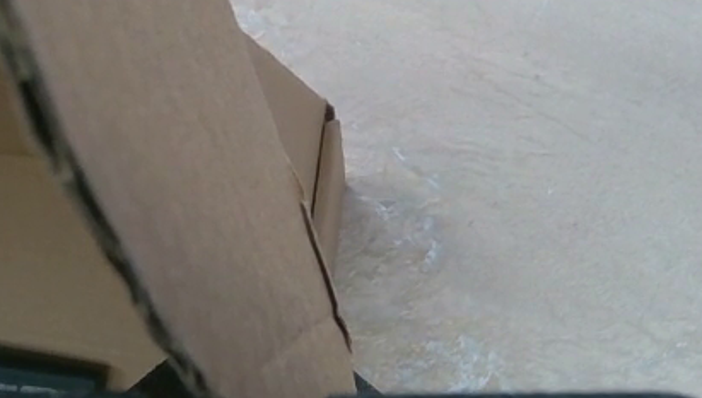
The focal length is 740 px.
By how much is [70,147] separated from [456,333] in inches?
9.92

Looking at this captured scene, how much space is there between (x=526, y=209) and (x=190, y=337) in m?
0.256

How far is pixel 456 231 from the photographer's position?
300 mm

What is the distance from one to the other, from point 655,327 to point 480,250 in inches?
2.61

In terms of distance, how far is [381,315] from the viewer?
29.1 cm

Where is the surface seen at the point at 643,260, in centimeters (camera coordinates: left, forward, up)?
(-10.8, 29.4, -2.2)

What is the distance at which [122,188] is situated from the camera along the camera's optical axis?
5.5 centimetres

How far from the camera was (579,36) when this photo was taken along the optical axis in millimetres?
325

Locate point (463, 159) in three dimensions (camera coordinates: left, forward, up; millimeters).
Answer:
(-45, 309, 16)

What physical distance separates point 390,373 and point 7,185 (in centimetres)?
18.0

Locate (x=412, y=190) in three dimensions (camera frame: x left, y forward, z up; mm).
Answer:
(-24, 306, 4)

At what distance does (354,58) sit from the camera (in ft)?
1.068

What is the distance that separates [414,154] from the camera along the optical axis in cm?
31.1

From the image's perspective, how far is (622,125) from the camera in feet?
1.022

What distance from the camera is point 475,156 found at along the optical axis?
310 millimetres

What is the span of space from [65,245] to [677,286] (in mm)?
239

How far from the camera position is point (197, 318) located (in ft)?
0.202
